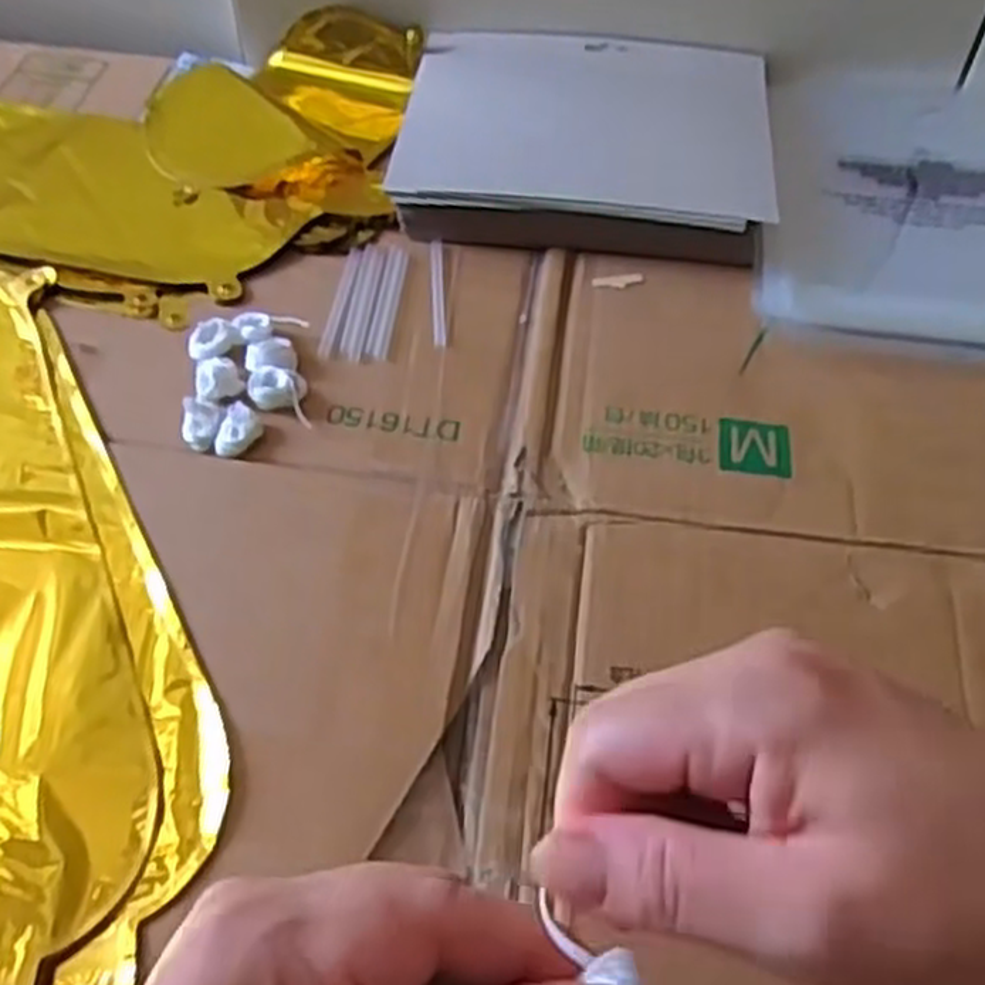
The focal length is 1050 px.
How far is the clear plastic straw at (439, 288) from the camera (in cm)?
54.9
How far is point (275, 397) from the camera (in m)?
0.502
